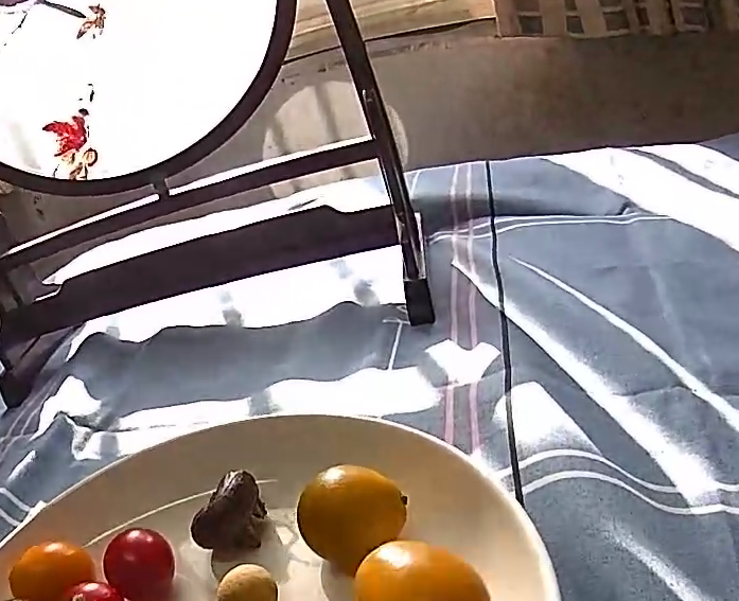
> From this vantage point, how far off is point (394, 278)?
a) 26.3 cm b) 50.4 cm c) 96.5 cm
b
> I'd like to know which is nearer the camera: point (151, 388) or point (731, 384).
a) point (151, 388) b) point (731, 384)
b
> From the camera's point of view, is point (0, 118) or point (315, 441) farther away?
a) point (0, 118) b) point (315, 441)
a
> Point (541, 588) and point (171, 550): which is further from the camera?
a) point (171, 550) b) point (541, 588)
a
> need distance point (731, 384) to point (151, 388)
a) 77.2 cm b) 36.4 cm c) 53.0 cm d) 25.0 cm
b
